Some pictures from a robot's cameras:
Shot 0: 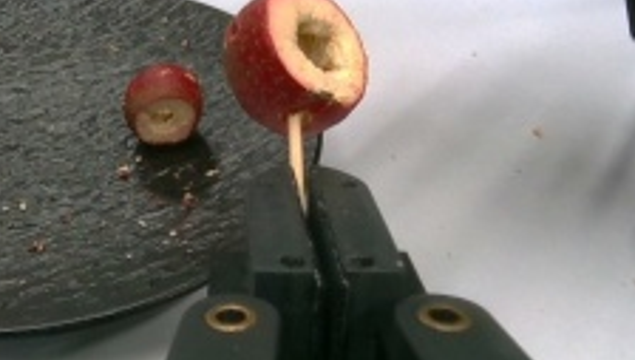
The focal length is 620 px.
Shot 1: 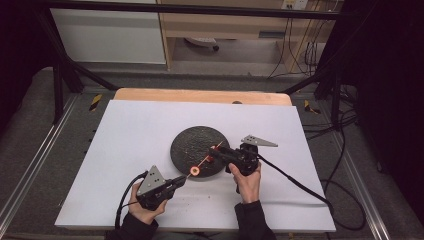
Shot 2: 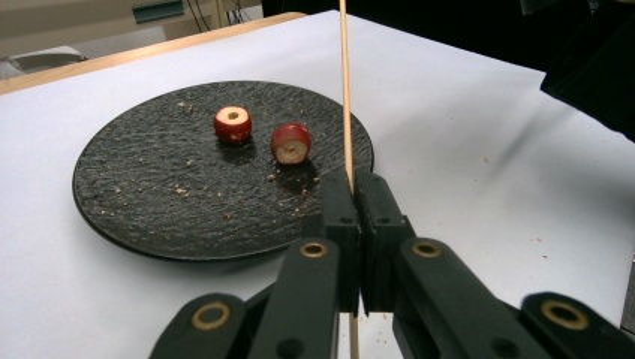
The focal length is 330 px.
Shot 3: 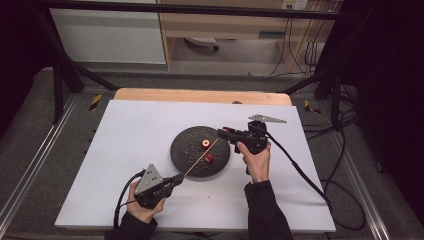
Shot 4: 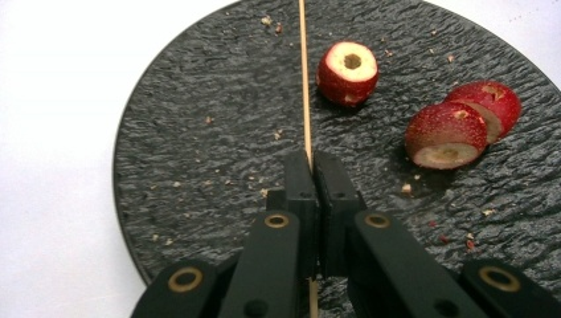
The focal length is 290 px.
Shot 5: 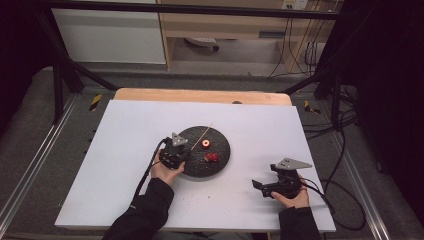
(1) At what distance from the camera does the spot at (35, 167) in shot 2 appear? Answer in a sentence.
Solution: The spot at (35, 167) in shot 2 is at a depth of 24.9 cm.
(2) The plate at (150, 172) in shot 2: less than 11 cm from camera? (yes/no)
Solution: No.
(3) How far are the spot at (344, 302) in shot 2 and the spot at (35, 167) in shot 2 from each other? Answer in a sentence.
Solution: Going straight from the spot at (344, 302) in shot 2 to the spot at (35, 167) in shot 2 covers 28.4 cm.
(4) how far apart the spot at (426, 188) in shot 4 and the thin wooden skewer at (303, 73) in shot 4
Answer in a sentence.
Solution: As the crow flies, the spot at (426, 188) in shot 4 to the thin wooden skewer at (303, 73) in shot 4 is 8.6 cm.
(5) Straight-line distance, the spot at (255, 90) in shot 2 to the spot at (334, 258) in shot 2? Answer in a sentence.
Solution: In the real scene, the spot at (255, 90) in shot 2 and the spot at (334, 258) in shot 2 are separated by 27.4 cm, point to point.
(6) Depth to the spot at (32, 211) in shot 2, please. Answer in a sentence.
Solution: The distance between the lens and the spot at (32, 211) in shot 2 is 21.6 cm.
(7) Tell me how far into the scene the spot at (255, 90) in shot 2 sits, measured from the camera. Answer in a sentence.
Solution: The camera depth at the spot at (255, 90) in shot 2 is 31.5 cm.
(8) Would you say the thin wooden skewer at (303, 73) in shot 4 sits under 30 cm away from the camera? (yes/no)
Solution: Yes.
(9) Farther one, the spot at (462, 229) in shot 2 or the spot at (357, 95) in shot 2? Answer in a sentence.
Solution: Comparing the spot at (357, 95) in shot 2 and the spot at (462, 229) in shot 2, the more distant object is the spot at (357, 95) in shot 2.
